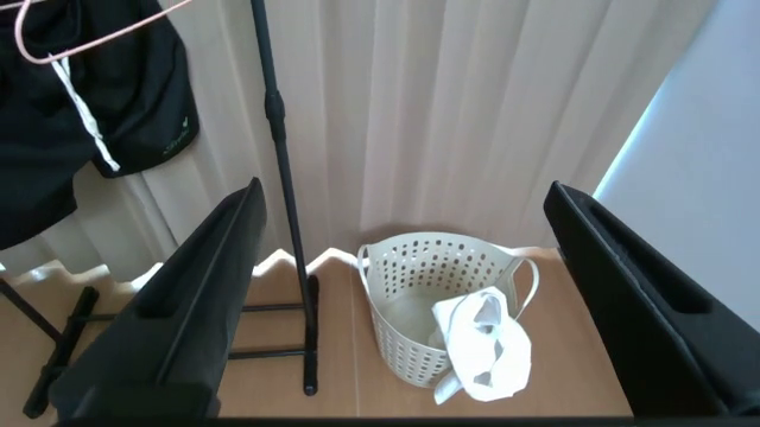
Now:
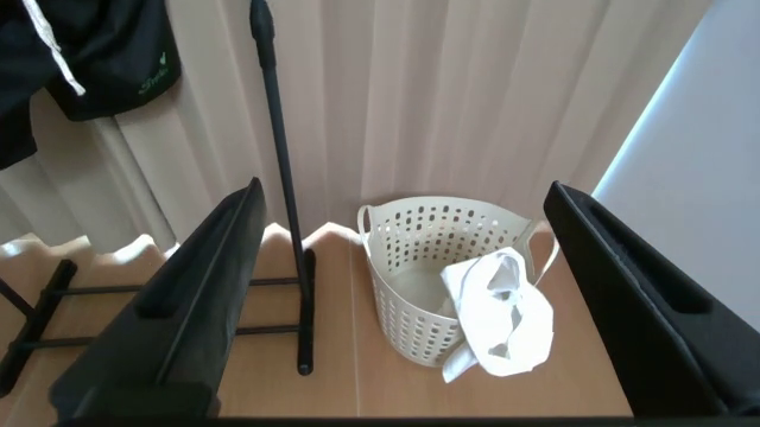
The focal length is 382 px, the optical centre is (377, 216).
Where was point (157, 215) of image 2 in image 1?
[172, 247]
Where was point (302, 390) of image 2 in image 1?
[307, 409]
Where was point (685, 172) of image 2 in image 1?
[655, 210]
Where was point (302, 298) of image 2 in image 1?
[306, 322]
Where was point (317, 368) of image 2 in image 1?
[321, 389]
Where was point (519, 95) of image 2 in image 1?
[504, 139]
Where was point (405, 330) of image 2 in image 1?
[400, 357]
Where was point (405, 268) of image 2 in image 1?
[401, 294]
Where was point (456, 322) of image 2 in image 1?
[445, 353]
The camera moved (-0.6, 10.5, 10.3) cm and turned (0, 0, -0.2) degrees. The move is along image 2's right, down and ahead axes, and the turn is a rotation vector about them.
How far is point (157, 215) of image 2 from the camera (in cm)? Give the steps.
Match in image 1: (172, 247)
Lens distortion: small
Corrected for the turn = (172, 247) rotated by (0, 0, 0.2) degrees = (172, 246)
Disparity in y = 246 − 215 = 31 px
Pixels from centre = 246 − 216 = 30 px
Depth = (focal length × move down − pixels from centre × move ahead) / disparity = (382 × 10.5 − 30 × 10.3) / 31 = (4011 − 309) / 31 = 3702 / 31 = 119.4 cm
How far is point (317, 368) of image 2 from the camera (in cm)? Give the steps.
Match in image 1: (321, 389)
Lens distortion: small
Corrected for the turn = (321, 389) rotated by (0, 0, 0.2) degrees = (320, 389)
Disparity in y = 389 − 368 = 21 px
Pixels from centre = 389 − 216 = 173 px
Depth = (focal length × move down − pixels from centre × move ahead) / disparity = (382 × 10.5 − 173 × 10.3) / 21 = (4011 − 1781.9) / 21 = 2229.1 / 21 = 106.1 cm
